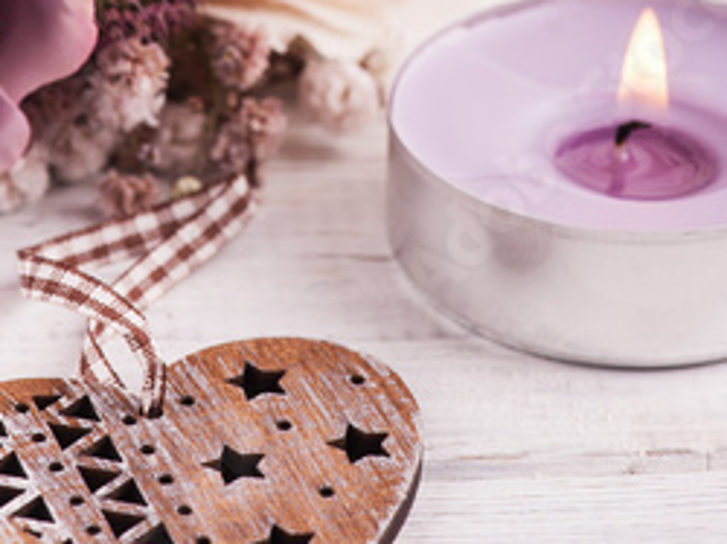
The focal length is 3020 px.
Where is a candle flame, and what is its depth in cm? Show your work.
Location: (644, 65)
Edges: (641, 109), (647, 10)
Size in pixels = √((647 − 641)² + (109 − 10)²) = 99 px
True size ≈ 1.0 cm
Depth = focal length × true size / size in pixels = 3020 × 1.0 / 99 = 30.5 cm
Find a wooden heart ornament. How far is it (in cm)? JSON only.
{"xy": [184, 490], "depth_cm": 27.7}
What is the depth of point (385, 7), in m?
0.345
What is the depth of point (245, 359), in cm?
29.1
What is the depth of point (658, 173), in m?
0.307
